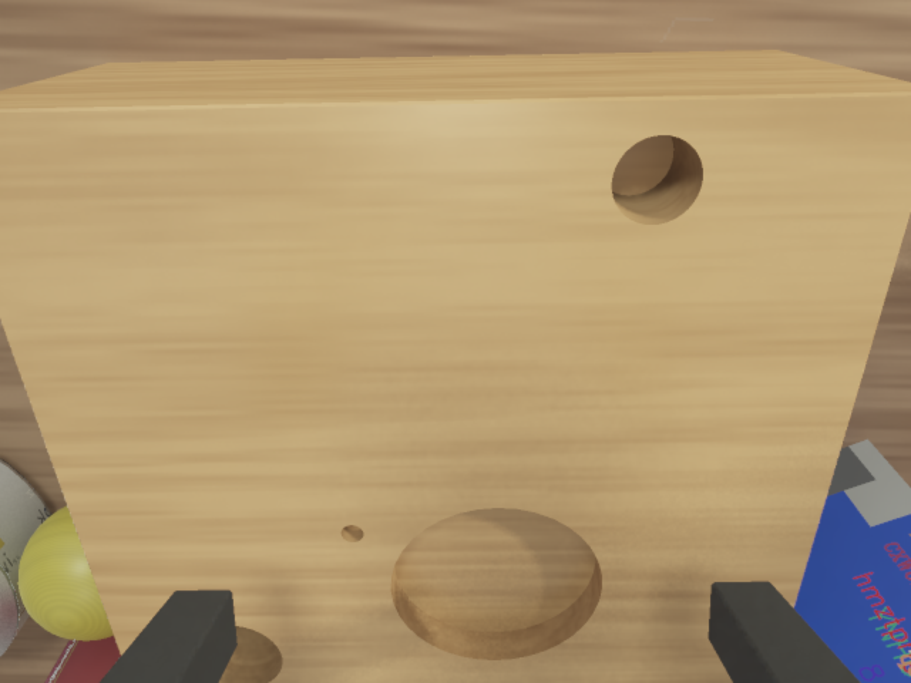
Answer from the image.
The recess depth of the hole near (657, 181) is 0.7 inches.
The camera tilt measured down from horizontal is 62°.
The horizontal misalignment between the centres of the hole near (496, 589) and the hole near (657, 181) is 3.8 inches.
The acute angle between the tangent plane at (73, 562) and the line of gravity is 40°.
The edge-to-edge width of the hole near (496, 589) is 1.9 inches.
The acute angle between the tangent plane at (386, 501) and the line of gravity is 90°.
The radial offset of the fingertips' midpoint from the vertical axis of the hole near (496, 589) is 1.2 inches.
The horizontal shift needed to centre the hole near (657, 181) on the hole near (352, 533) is 3.8 inches.
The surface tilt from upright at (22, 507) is 0°.
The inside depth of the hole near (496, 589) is 0.3 inches.
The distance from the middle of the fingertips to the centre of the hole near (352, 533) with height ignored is 1.1 inches.
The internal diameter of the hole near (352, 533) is 0.2 inches.
